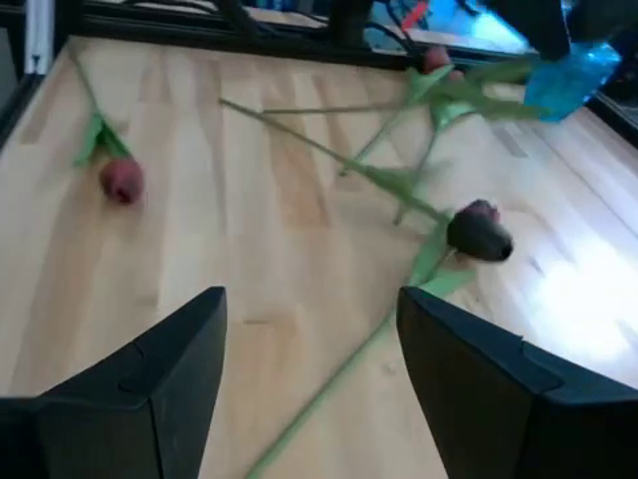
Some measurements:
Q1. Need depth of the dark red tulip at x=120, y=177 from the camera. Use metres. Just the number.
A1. 0.315

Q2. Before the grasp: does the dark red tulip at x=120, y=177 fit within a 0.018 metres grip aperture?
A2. nope

